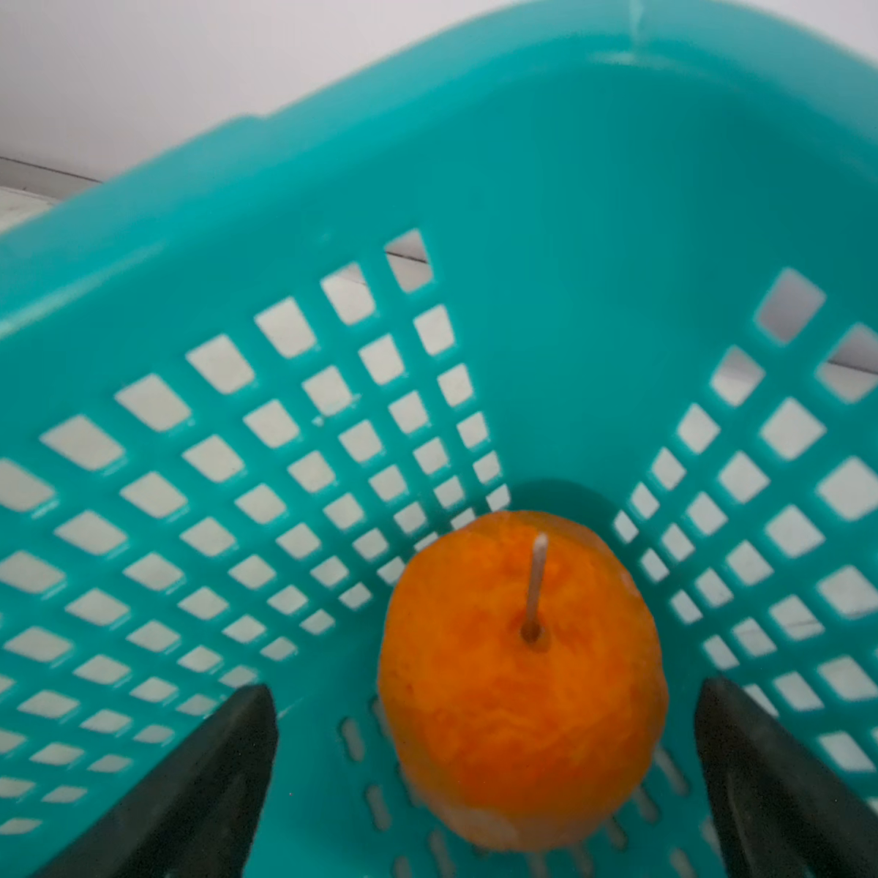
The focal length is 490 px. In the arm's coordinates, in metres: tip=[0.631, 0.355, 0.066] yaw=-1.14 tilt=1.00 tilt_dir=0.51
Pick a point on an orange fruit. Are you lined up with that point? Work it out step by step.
Orange fruit: pixel (519, 685)
Where the gripper would land if it went straight down: (474, 706)
Offset right in the picture ≈ 0.009 m
Offset up in the picture ≈ 0.003 m
Picture right, in the arm's axes = (cos(yaw), sin(yaw)) = (cos(-1.14), sin(-1.14)) = (0.418, -0.909)
Picture up, in the arm's axes = (-sin(yaw), cos(yaw)) = (0.909, 0.418)
Move = offset right × picture right + offset up × picture up = 0.009 × (0.418, -0.909) + 0.003 × (0.909, 0.418) = (0.006, -0.007) m
Target = tip + move = (0.631, 0.355) + (0.006, -0.007) = (0.637, 0.348) m
Distance to move = √(0.006² + (-0.007)²) = 0.009 m
Lined up (within 0.02 m)? 0.009 < 0.02, so yes
